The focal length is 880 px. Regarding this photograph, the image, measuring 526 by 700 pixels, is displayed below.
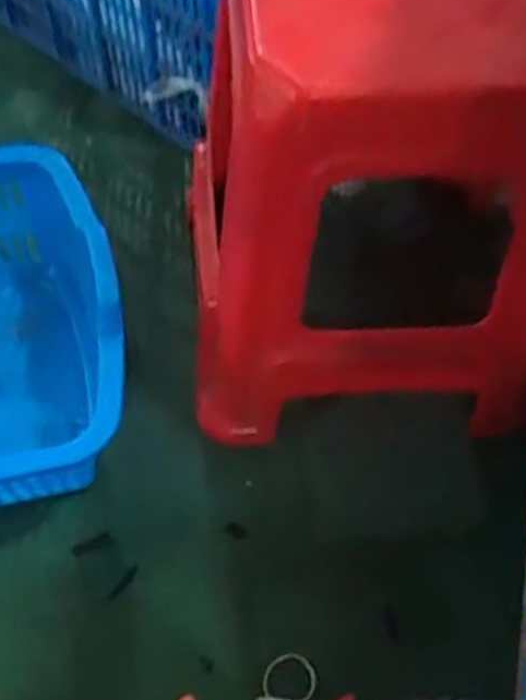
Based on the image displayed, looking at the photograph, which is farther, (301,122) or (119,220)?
(119,220)

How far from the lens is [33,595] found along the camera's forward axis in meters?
0.938

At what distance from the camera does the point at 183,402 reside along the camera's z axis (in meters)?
1.075

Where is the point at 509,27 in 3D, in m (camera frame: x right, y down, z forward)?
(0.209, -0.273, 0.759)

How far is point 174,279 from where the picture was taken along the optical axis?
3.891 feet

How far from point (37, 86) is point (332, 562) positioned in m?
0.846

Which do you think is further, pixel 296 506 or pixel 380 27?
pixel 296 506

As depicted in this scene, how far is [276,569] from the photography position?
966 millimetres

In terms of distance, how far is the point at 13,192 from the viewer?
1.055m

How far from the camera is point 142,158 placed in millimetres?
1276

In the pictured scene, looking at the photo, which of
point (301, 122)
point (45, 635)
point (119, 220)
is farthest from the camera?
point (119, 220)

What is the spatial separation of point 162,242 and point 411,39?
56.8cm

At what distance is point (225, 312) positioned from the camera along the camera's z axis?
3.106 ft

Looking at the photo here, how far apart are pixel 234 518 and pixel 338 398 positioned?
19.5 cm

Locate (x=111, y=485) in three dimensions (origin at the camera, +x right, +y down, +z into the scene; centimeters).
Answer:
(-17.5, 15.8, 101.7)

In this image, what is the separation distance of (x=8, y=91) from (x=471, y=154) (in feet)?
2.704

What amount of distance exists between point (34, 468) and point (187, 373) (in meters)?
0.296

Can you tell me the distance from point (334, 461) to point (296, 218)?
0.350 meters

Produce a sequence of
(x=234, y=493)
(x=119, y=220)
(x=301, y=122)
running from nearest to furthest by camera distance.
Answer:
1. (x=301, y=122)
2. (x=234, y=493)
3. (x=119, y=220)

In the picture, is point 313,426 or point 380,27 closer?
point 380,27

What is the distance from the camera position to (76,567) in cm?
95.4

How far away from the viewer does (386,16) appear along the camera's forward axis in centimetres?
76.3

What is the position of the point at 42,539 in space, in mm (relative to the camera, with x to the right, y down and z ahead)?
(-243, 209, 961)
